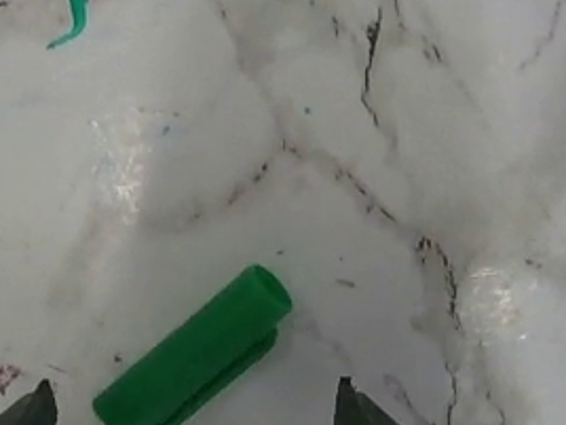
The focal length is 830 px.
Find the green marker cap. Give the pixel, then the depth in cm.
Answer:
(193,349), 15.3 cm

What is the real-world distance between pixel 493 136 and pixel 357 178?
2.3 centimetres

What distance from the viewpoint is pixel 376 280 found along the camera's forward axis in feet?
0.50

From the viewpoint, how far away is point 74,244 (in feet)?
0.51

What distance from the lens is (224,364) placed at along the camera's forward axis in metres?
0.15

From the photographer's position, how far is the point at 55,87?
5.77 inches

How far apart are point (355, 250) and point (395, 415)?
35 mm

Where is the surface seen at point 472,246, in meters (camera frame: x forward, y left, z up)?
(0.149, -0.033, -0.006)

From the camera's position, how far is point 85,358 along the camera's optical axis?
0.528ft

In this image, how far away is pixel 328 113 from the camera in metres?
0.14

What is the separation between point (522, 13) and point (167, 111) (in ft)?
0.20

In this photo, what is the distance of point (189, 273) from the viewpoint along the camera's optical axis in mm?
154

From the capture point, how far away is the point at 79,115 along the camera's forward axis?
0.484 feet

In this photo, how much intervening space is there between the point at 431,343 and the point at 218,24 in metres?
0.07

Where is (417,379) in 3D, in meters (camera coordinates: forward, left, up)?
(0.157, -0.025, -0.032)
